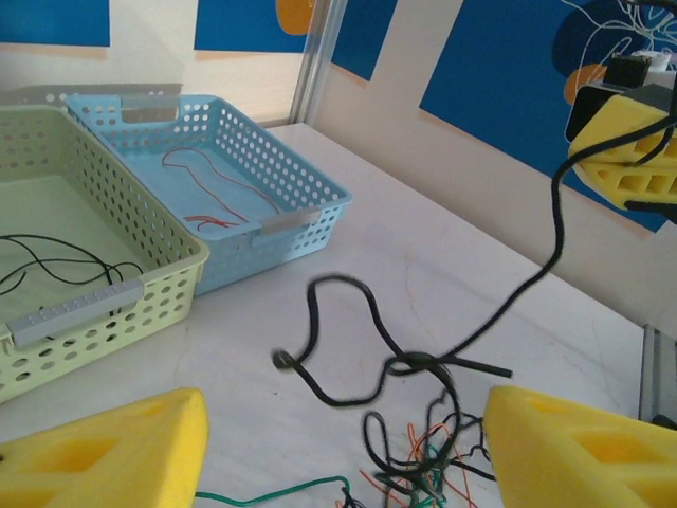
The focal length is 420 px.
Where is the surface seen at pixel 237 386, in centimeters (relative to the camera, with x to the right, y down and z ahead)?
(-8.5, 11.1, 34.6)

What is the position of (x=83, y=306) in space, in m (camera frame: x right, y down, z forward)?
(-0.164, 0.034, 0.264)

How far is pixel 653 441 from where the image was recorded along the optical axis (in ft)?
0.216

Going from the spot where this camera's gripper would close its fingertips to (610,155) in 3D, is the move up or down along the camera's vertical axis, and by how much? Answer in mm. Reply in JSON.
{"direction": "up", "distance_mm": 84}

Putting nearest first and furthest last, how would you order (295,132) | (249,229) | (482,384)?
(249,229) < (482,384) < (295,132)

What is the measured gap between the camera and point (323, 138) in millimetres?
823

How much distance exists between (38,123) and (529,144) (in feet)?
2.158

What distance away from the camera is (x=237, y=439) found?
12.26 inches

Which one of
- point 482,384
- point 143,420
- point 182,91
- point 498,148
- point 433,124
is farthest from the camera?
point 433,124

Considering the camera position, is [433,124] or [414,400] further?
[433,124]

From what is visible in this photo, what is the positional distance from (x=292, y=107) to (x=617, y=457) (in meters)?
0.869

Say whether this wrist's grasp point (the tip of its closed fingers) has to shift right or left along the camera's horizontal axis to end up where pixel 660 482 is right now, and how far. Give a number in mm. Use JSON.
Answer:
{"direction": "right", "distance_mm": 44}

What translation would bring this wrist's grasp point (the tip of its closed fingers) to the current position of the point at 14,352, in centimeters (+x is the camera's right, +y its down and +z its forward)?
(-20.1, 2.6, 15.9)

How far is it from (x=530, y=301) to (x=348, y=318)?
293mm

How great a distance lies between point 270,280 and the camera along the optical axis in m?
0.458

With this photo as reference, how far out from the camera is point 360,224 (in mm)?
610

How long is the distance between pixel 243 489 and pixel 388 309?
25.1cm

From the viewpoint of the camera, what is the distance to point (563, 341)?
53.4 cm

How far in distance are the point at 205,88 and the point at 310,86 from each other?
0.774 ft

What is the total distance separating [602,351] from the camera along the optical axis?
54.2 centimetres

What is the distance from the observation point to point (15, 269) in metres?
0.364

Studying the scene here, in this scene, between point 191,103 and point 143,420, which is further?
point 191,103

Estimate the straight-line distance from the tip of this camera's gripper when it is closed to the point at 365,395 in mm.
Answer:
300

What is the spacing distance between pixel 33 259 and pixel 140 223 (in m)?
0.097

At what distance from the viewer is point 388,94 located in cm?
76.4

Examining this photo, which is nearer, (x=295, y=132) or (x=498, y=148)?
(x=498, y=148)

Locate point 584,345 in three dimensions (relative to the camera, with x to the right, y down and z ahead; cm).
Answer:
(32.1, 12.1, 54.0)
